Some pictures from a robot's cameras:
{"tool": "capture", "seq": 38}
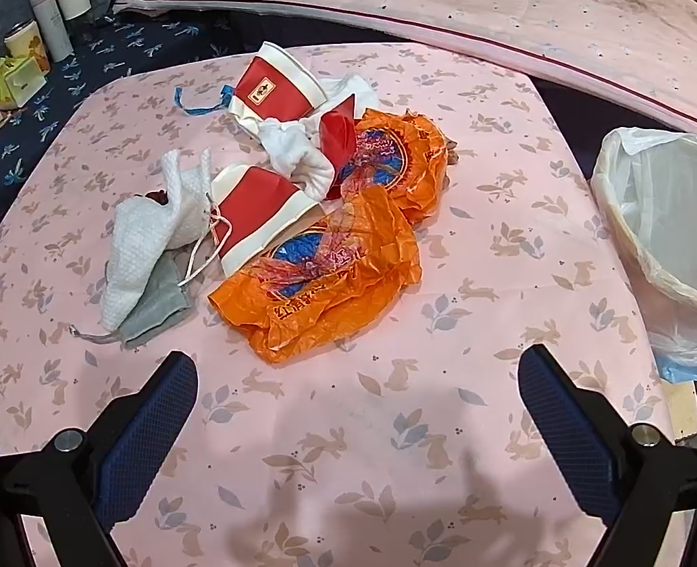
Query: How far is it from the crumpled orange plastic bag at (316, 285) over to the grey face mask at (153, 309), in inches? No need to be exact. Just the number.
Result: 5
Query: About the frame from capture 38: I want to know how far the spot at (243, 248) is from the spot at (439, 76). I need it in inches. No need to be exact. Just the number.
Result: 13
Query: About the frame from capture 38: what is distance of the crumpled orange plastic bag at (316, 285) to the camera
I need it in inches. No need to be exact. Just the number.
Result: 12
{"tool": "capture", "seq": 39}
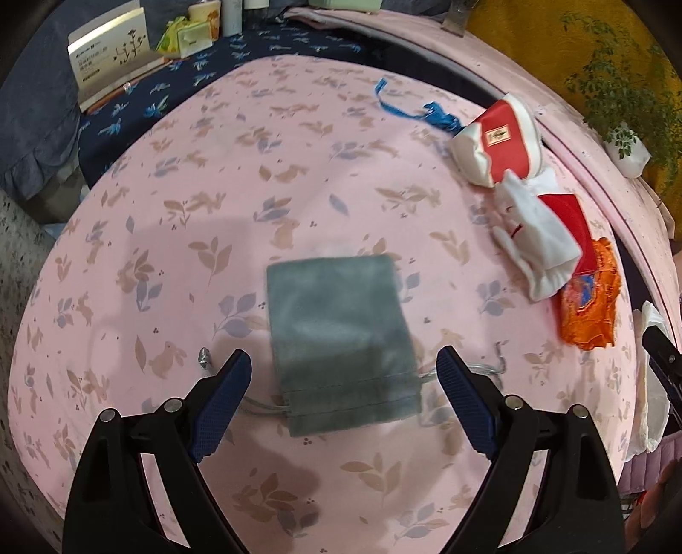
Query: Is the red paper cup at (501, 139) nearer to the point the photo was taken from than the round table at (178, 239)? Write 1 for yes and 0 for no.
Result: 0
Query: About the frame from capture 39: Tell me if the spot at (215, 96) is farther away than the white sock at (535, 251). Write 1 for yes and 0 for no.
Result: 1
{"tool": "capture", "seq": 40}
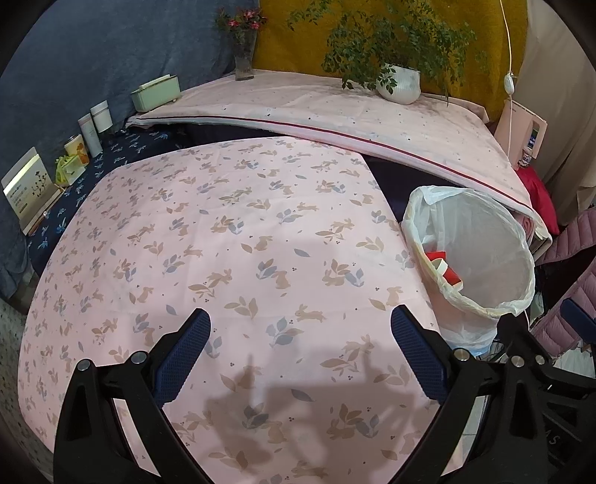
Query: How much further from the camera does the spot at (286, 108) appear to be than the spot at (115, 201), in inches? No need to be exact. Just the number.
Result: 5
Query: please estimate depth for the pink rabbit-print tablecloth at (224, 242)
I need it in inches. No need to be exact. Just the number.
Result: 11
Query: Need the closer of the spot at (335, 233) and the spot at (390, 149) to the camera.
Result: spot at (335, 233)
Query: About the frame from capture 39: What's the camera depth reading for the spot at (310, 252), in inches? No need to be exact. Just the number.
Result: 6
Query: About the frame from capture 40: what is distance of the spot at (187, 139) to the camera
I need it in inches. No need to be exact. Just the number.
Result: 29
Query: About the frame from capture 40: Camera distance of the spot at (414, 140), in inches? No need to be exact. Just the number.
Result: 16
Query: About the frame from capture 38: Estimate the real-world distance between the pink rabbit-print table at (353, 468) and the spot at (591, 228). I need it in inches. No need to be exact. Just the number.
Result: 11
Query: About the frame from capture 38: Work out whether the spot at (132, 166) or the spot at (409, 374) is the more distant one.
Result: spot at (132, 166)
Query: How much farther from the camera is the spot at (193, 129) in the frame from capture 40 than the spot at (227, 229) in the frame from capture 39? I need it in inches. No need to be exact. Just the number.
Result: 22
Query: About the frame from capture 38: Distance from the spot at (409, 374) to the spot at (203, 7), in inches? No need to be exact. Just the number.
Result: 31
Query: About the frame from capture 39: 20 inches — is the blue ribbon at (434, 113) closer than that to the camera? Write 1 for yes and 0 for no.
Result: 1
